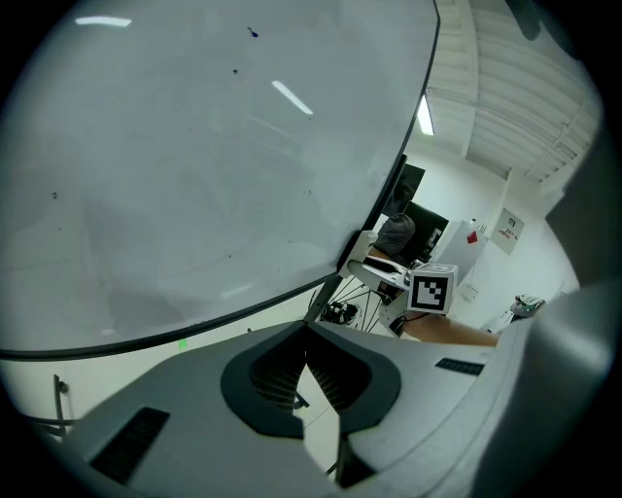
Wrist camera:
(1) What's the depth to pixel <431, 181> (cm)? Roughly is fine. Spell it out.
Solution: Two hundred seven centimetres
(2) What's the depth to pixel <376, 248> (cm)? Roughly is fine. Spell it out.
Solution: One hundred sixteen centimetres
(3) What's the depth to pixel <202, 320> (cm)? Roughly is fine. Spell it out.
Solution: Thirteen centimetres
